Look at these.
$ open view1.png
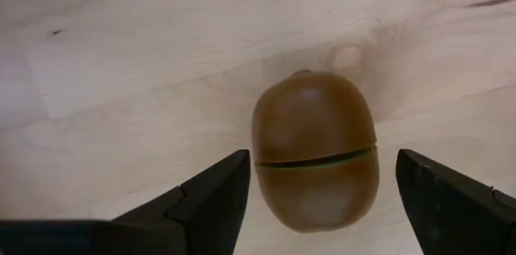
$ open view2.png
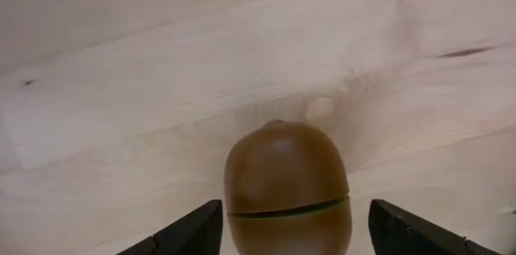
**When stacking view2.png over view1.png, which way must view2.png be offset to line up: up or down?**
Up

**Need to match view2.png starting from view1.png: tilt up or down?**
Up

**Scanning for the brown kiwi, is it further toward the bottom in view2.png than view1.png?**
Yes

